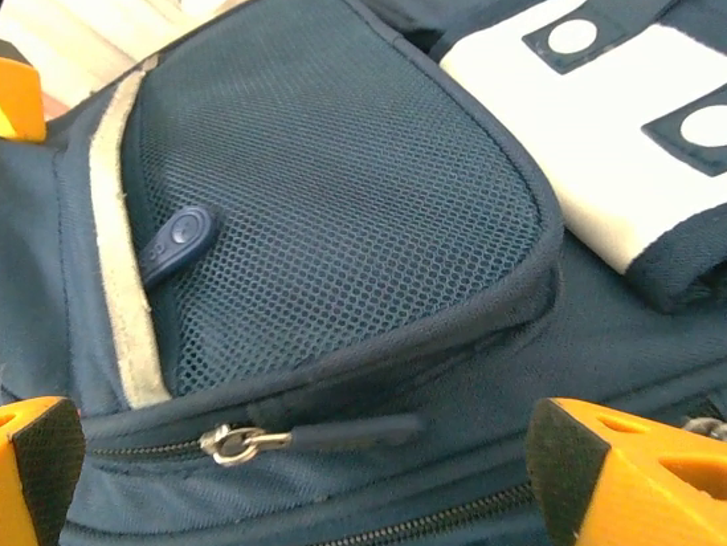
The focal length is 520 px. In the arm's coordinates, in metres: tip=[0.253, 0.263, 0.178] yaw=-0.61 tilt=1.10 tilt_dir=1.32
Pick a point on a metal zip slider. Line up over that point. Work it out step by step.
Metal zip slider: pixel (231, 445)
Where the gripper would land: (385, 443)
Gap right in the picture ≈ -0.026 m
Gap up in the picture ≈ -0.001 m
Picture right, in the arm's axes = (cos(yaw), sin(yaw)) = (cos(-0.61), sin(-0.61)) = (0.820, -0.573)
Picture up, in the arm's axes = (-sin(yaw), cos(yaw)) = (0.573, 0.820)
Move = gap right × picture right + gap up × picture up = -0.026 × (0.820, -0.573) + (-0.001) × (0.573, 0.820) = (-0.022, 0.014) m
New position = tip + move = (0.253, 0.263) + (-0.022, 0.014) = (0.231, 0.277) m
Distance to move = √((-0.022)² + 0.014²) = 0.026 m
Lined up already (within 0.02 m)? 0.026 ≥ 0.02, so no
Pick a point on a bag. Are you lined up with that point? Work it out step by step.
Bag: pixel (354, 346)
Where the gripper would land: (385, 443)
Gap right in the picture ≈ 0.003 m
Gap up in the picture ≈ 0.017 m
Picture right, in the arm's axes = (cos(yaw), sin(yaw)) = (cos(-0.61), sin(-0.61)) = (0.820, -0.573)
Picture up, in the arm's axes = (-sin(yaw), cos(yaw)) = (0.573, 0.820)
Move = gap right × picture right + gap up × picture up = 0.003 × (0.820, -0.573) + 0.017 × (0.573, 0.820) = (0.012, 0.012) m
New position = tip + move = (0.253, 0.263) + (0.012, 0.012) = (0.265, 0.275) m
Distance to move = √(0.012² + 0.012²) = 0.017 m
Lined up (within 0.02 m)? 0.017 < 0.02, so yes
